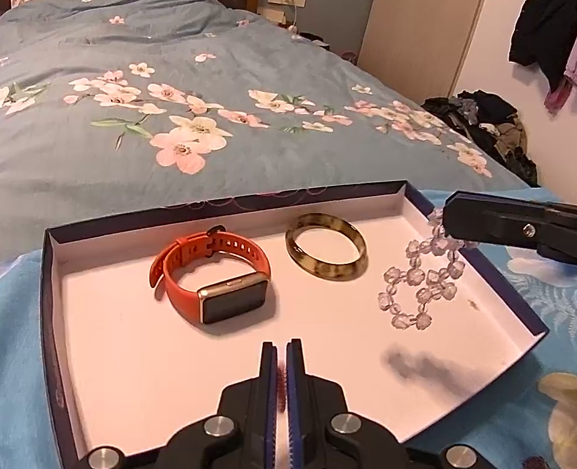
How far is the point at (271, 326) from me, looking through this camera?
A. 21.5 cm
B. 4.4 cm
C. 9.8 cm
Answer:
A. 21.5 cm
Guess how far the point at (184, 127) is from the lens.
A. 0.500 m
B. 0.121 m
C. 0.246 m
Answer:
A. 0.500 m
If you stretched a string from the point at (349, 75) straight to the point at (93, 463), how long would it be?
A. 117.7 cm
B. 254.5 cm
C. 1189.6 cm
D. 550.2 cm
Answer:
A. 117.7 cm
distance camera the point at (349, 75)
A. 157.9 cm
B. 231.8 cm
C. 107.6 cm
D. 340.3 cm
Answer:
C. 107.6 cm
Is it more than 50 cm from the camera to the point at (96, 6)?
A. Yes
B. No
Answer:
A. Yes
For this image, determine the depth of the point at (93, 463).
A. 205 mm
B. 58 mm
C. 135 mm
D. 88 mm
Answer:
B. 58 mm
